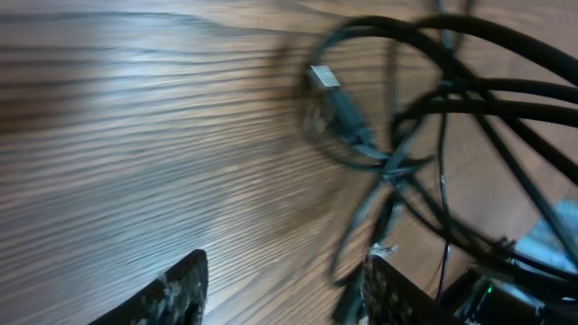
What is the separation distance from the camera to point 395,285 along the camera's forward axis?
0.232 ft

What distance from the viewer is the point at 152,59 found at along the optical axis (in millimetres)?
127

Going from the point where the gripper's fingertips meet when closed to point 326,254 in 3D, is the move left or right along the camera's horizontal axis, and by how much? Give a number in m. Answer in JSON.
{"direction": "right", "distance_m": 0.031}

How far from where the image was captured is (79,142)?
0.120m

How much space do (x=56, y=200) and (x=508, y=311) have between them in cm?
51.2

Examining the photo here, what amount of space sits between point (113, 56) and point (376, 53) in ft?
0.534

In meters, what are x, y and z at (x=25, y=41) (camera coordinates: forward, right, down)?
(0.103, -0.093, -0.043)

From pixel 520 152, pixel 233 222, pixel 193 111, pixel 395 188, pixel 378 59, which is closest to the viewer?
pixel 193 111

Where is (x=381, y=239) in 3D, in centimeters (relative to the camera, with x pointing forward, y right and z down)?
(28.1, 8.8, 7.4)

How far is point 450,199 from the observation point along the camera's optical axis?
346 millimetres

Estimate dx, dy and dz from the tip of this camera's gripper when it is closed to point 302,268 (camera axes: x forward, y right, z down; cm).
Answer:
(13.0, 1.1, 4.7)

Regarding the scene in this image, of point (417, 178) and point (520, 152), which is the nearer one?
point (417, 178)

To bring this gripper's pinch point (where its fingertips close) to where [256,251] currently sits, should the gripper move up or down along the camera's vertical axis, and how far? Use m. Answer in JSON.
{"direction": "down", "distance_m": 0.024}

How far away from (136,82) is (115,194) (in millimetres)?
52

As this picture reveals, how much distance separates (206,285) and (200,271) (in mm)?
11

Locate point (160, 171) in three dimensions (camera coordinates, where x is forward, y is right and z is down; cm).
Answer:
(14.2, -6.3, 0.4)

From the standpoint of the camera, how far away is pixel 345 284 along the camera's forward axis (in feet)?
0.877

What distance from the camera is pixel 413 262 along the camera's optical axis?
0.337 metres

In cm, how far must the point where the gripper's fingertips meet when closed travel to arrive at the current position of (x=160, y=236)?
8.7

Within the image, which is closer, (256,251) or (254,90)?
(254,90)

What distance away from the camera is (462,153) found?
0.333 m

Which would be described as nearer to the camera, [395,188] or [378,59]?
[378,59]

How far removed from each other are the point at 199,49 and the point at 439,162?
26.6cm

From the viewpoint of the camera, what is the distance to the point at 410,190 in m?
0.287

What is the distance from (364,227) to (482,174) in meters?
0.231

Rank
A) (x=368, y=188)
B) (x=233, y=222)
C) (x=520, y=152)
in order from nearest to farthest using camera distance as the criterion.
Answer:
(x=233, y=222) < (x=368, y=188) < (x=520, y=152)

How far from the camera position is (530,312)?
1.250ft
